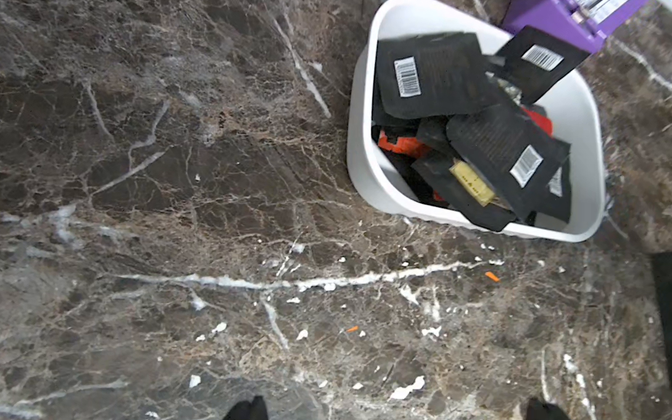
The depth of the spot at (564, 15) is 37.9cm.
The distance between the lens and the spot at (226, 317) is 28.9cm.
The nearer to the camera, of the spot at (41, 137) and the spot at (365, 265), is the spot at (41, 137).
